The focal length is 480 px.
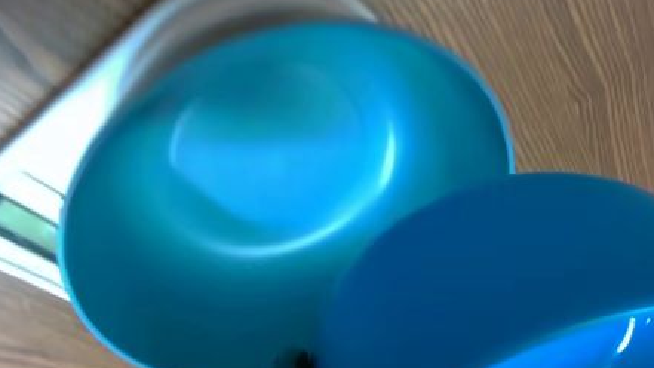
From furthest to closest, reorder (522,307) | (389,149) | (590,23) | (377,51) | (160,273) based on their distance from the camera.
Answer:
(590,23)
(389,149)
(160,273)
(377,51)
(522,307)

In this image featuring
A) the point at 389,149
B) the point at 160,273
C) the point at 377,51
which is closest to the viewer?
the point at 377,51

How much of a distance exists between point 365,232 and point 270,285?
0.188 feet

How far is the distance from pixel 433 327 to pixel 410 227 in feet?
0.077

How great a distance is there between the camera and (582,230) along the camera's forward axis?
0.236 ft

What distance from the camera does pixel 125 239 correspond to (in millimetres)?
197

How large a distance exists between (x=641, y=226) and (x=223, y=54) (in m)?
0.103

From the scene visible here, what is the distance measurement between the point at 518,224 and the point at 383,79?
146mm

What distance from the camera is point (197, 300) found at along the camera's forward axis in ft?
0.743

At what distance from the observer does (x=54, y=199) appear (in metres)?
0.223

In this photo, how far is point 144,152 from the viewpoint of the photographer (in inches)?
8.07

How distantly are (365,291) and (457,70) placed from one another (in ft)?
0.330

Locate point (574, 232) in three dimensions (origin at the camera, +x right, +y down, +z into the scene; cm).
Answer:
(3.7, 0.7, 7.2)

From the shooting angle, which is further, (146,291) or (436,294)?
(146,291)

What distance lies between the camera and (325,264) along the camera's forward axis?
0.258m

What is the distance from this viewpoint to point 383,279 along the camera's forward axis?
8.1 centimetres

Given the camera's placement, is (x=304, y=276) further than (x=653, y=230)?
Yes

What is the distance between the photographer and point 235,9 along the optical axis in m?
0.189

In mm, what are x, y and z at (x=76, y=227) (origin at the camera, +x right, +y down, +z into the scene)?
(-79, 14, 152)

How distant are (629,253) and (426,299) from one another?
2.9cm

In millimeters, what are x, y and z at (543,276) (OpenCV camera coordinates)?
(30, 13, 66)

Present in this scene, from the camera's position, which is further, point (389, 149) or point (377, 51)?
point (389, 149)

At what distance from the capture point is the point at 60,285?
257 millimetres
